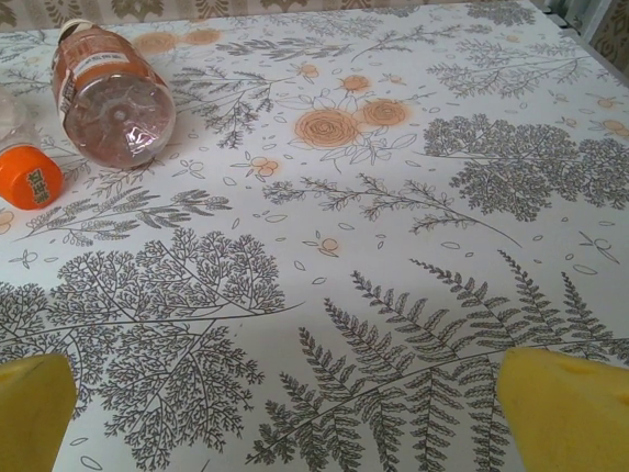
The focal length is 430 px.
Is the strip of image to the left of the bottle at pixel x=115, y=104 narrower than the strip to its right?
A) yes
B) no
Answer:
A)
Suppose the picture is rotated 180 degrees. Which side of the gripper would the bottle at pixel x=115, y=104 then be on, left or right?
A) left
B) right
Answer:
B)
